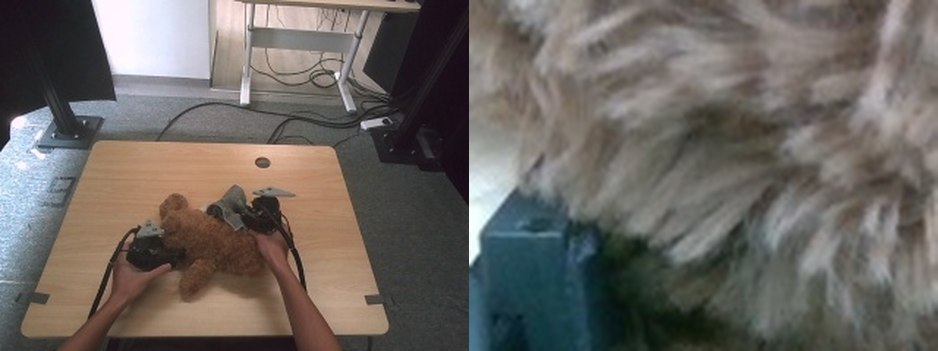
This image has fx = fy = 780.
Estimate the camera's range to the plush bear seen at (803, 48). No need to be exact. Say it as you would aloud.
seven centimetres
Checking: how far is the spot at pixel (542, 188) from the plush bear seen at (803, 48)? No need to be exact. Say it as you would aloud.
three centimetres
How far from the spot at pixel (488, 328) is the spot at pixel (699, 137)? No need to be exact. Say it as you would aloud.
three centimetres
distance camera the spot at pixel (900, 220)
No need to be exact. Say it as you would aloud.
eight centimetres
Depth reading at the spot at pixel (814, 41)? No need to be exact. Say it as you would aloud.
seven centimetres
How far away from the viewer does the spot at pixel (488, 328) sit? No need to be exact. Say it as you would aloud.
seven centimetres
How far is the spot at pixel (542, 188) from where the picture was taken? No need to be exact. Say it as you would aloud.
nine centimetres
